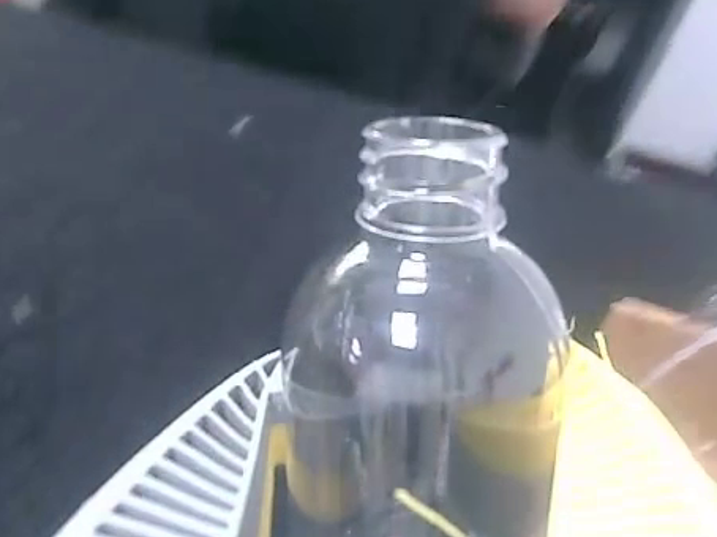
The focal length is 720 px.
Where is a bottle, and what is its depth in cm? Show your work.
Location: (425, 337)
Edge pixels: (285, 377), (559, 377)
Apparent span = 559 − 285 = 274 px
Actual span ≈ 4.0 cm
Depth = focal length × actual span / apparent span = 720 × 4.0 / 274 = 10.5 cm
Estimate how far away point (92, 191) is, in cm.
32.0
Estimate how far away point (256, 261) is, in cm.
30.8
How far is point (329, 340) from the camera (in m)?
0.101
